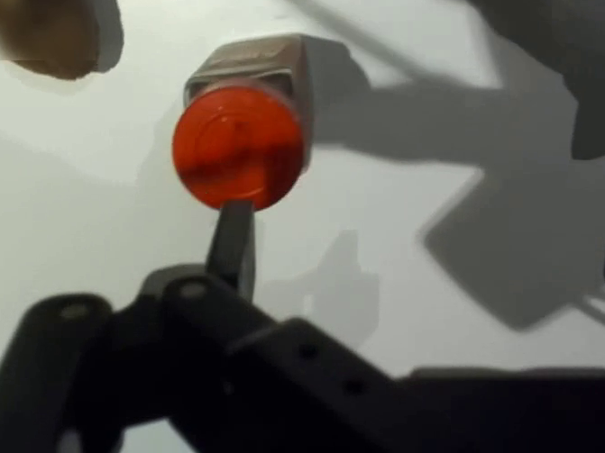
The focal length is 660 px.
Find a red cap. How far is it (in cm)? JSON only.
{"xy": [240, 140], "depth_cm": 16.8}
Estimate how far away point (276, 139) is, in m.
0.167
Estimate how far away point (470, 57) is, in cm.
31.2
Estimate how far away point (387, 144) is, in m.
0.326
